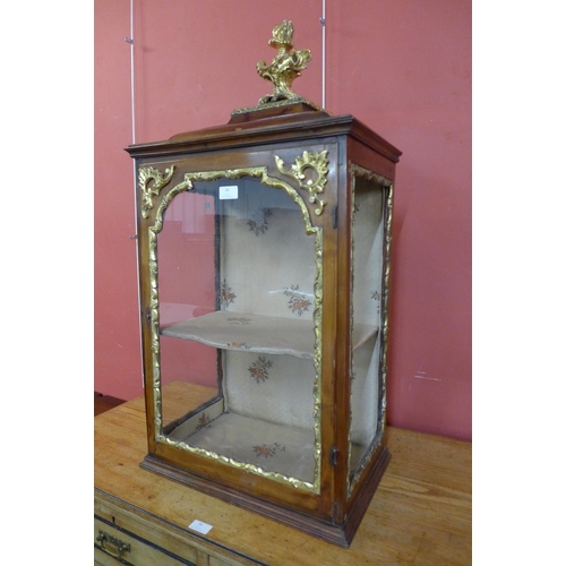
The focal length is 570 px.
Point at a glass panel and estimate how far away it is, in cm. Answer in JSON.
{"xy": [366, 319], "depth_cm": 110.2}
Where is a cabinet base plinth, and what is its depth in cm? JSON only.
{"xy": [280, 511], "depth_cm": 102.8}
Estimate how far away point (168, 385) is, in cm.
119.3
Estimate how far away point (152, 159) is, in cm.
110.1
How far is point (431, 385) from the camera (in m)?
1.318
